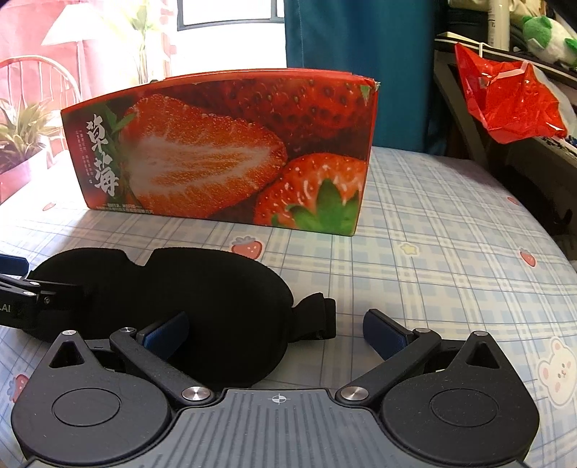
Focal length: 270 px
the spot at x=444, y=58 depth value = 39.1 centimetres
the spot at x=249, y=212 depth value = 23.1 centimetres
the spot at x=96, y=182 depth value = 24.3 centimetres
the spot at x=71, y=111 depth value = 18.9 centimetres
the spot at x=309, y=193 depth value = 20.7 centimetres
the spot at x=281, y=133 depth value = 18.0 centimetres
